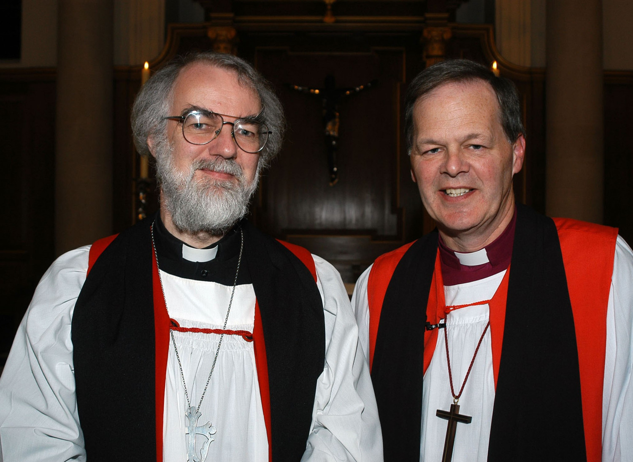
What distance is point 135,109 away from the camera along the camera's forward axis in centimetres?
233

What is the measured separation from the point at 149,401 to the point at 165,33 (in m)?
5.15

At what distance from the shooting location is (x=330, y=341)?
2047 millimetres

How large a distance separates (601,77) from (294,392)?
15.2 feet

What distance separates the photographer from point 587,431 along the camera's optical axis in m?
1.93

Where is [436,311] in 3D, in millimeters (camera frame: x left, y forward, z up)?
(-511, 2311, -340)

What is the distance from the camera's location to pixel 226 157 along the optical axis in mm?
2041

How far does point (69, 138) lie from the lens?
16.7ft

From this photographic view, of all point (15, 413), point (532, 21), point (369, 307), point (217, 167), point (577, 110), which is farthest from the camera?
point (532, 21)

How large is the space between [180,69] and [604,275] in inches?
71.8

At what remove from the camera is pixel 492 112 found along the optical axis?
7.15ft

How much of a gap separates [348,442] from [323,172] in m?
4.19

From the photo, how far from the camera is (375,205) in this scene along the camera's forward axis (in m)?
5.76

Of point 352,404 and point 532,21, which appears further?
point 532,21

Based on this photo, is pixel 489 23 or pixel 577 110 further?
pixel 489 23

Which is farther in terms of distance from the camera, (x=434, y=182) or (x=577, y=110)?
(x=577, y=110)

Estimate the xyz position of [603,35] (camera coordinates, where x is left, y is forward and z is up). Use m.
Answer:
(-3.12, 5.90, 2.13)

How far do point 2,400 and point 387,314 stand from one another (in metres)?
1.49

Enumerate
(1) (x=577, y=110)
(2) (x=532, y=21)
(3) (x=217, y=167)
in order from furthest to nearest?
1. (2) (x=532, y=21)
2. (1) (x=577, y=110)
3. (3) (x=217, y=167)

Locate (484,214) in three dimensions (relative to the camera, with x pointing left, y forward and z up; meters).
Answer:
(-0.65, 2.12, 0.06)

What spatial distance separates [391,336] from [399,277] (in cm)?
30

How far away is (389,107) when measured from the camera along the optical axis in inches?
226

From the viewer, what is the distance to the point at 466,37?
575 centimetres
